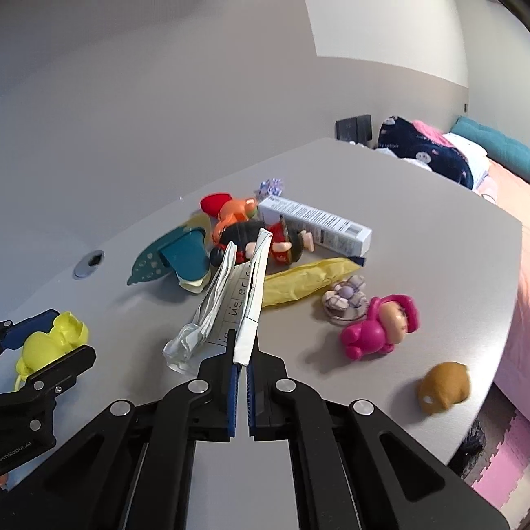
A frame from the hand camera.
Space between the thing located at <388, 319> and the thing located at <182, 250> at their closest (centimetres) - 13.0 centimeters
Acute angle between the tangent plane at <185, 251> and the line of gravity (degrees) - 57°
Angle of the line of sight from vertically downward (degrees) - 46°
